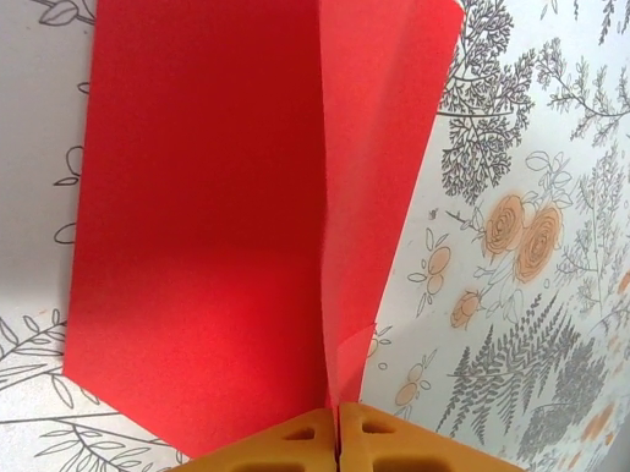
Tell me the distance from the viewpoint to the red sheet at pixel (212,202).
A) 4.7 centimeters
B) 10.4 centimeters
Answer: B
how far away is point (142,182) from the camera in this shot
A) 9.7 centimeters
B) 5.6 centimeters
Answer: A
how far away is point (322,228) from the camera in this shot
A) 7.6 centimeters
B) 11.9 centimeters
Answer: B
